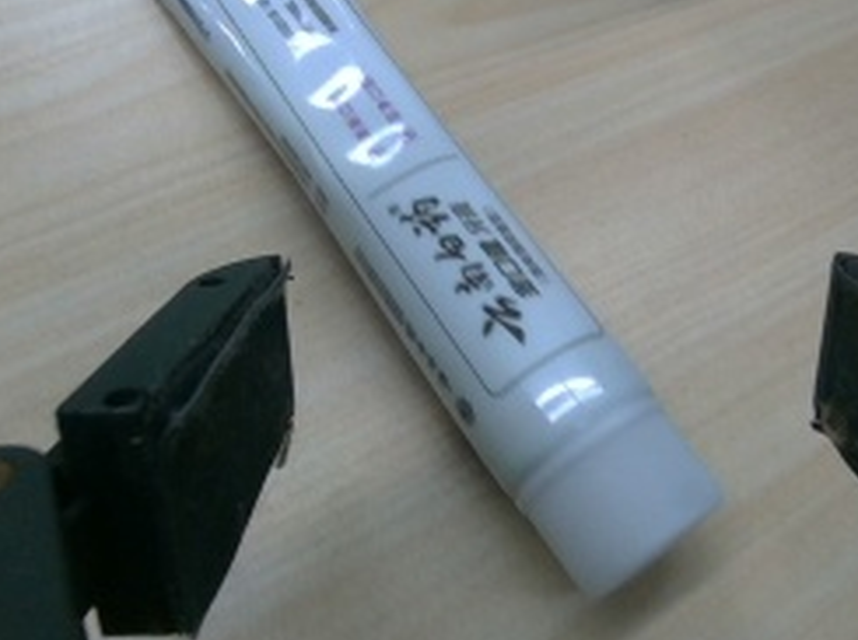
Operator: Does the white toothpaste tube appear somewhere other than left of the photo's centre?
Robot: Yes.
Operator: To blur out the white toothpaste tube for privacy, which half of the image should I blur, right or left?
Robot: Right.
